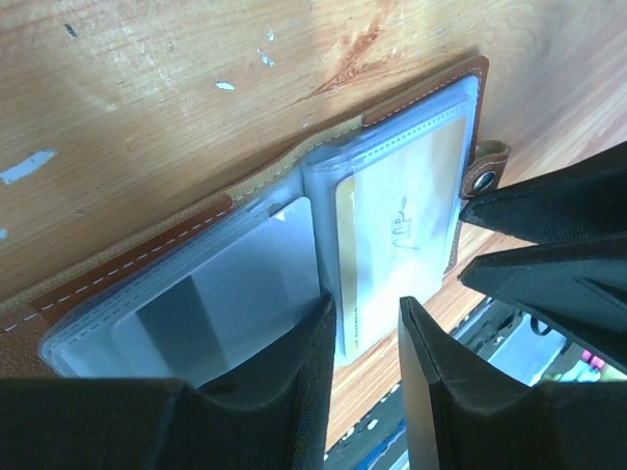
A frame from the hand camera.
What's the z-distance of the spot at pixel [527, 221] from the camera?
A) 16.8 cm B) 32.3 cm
A) 16.8 cm
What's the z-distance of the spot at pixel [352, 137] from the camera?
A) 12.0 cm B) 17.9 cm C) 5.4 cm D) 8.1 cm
A) 12.0 cm
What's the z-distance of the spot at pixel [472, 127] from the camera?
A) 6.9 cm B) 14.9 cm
B) 14.9 cm
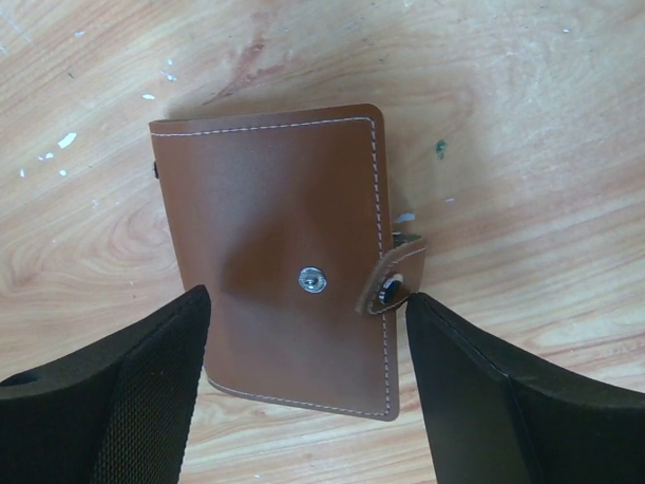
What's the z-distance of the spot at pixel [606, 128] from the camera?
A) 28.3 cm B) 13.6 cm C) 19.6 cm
B) 13.6 cm
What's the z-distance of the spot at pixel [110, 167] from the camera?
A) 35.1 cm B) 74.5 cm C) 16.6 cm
C) 16.6 cm
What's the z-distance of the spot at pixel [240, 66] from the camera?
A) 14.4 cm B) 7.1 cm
A) 14.4 cm
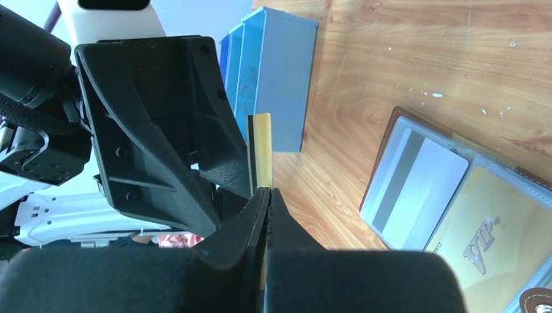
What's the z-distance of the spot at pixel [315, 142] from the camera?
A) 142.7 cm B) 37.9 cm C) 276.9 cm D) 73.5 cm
B) 37.9 cm
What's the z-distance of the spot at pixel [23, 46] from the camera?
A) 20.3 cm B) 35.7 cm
A) 20.3 cm
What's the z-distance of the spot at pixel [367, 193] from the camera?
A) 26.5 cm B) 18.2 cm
A) 26.5 cm
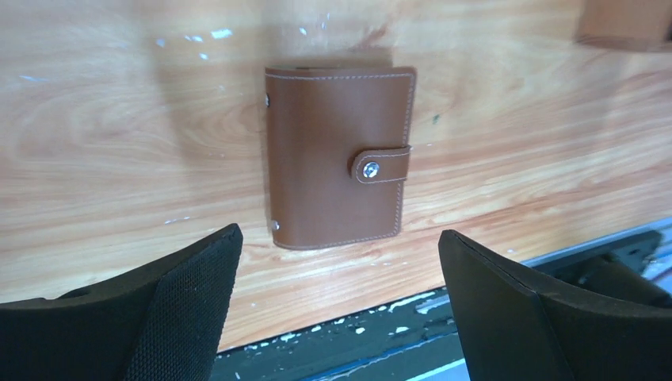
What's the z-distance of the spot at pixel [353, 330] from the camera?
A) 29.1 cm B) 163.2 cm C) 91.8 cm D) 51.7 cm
A) 29.1 cm
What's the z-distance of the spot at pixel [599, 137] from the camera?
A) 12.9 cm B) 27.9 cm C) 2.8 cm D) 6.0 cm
B) 27.9 cm
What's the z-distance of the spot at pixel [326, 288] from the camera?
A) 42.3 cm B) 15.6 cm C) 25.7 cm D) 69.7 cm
C) 25.7 cm
